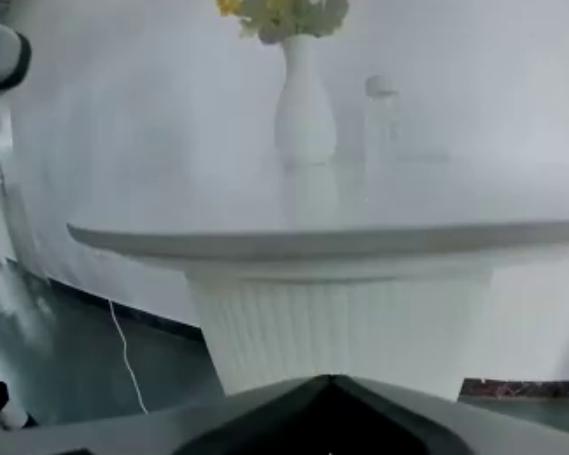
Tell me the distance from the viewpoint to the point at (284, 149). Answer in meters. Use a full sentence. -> The estimated depth of the point at (284, 149) from the camera is 0.423 meters.
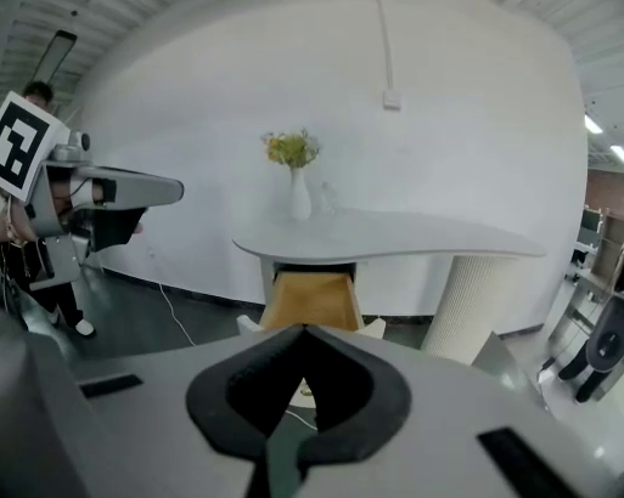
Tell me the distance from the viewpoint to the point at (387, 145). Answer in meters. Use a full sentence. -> The estimated depth of the point at (387, 145) from the camera is 0.809 meters.
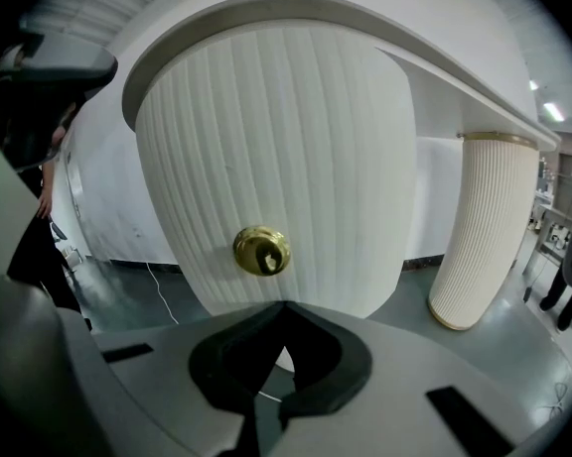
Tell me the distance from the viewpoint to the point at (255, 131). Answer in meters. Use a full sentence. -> The estimated depth of the point at (255, 131) from the camera is 0.070 meters.
